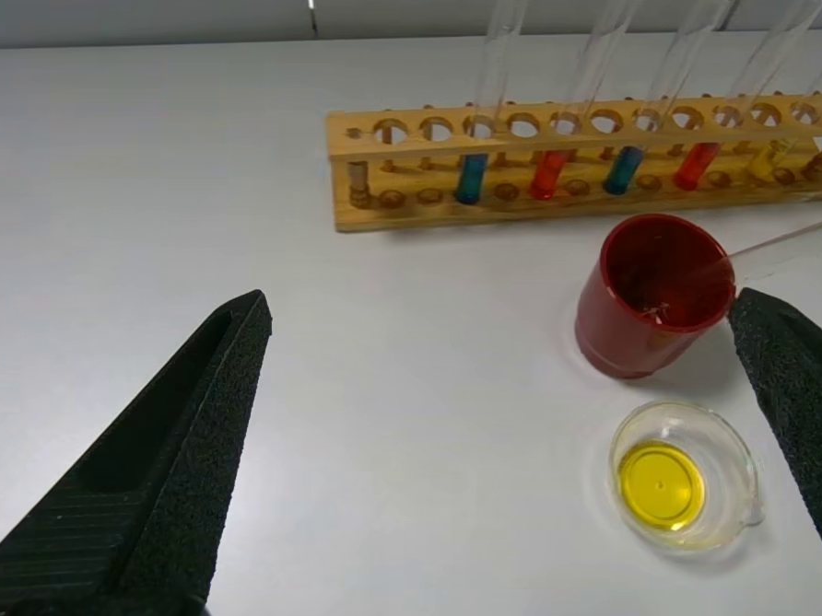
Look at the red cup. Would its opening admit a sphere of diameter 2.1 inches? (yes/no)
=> yes
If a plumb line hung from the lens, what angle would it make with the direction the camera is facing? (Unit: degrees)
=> 29°
